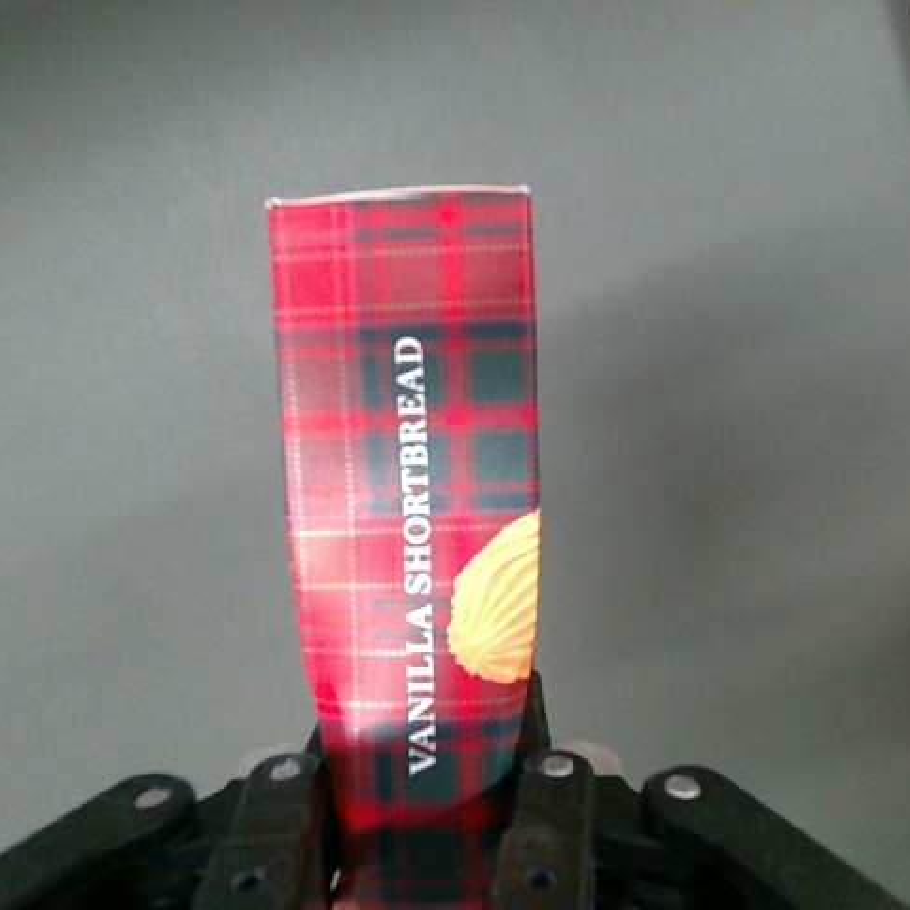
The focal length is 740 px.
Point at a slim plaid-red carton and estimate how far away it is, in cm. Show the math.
Position in the image: (402, 285)
Endpoints: (290, 554), (537, 544)
Size in pixels = sqrt((537 - 290)**2 + (554 - 544)**2) = 247 px
True size ~ 3.9 cm
Depth = focal length * true size / size in pixels = 740 * 3.9 / 247 = 11.7 cm
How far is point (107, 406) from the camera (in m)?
0.445
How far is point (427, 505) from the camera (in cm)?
11.4
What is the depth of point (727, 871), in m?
0.092
